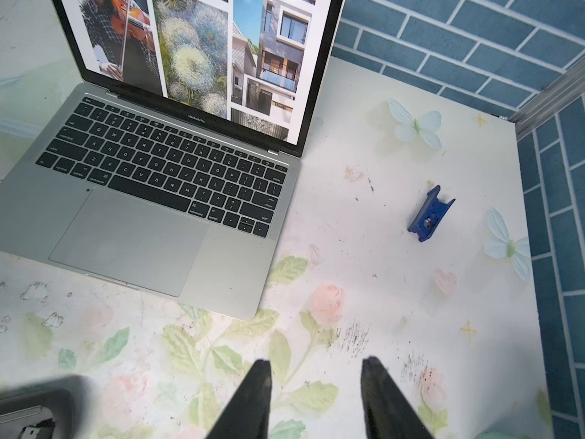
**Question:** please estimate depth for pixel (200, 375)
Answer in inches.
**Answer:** roughly 10.5in

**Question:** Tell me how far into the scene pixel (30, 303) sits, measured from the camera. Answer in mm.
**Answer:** roughly 275mm

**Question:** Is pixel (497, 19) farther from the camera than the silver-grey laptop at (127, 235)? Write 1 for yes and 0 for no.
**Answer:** 1

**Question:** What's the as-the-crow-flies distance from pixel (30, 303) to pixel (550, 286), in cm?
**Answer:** roughly 70.2cm

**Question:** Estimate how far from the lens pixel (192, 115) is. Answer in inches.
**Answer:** roughly 14.4in

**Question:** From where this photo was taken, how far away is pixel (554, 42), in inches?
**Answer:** roughly 14.7in

